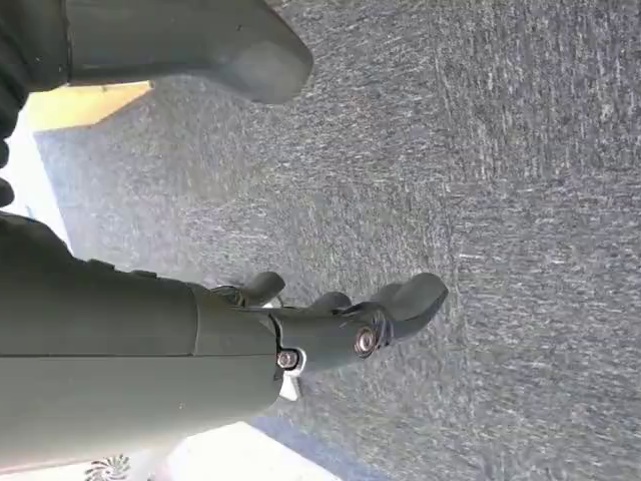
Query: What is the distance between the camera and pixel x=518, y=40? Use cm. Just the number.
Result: 49.9
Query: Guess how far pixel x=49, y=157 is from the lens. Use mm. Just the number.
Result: 1939
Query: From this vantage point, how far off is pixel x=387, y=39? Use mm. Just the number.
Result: 614
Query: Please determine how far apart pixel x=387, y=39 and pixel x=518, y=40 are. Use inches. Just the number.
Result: 7.3
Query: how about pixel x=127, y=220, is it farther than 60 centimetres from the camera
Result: yes
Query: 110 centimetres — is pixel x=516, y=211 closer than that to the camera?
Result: yes
